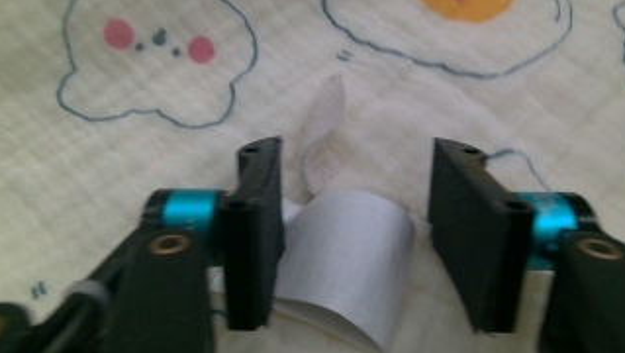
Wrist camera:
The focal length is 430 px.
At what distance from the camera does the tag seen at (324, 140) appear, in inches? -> 4.8 in
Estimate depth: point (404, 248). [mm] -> 105 mm
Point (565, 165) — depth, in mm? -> 119 mm
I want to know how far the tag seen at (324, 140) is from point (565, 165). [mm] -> 69 mm
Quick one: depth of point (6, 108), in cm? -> 12.5 cm
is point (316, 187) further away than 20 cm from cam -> no
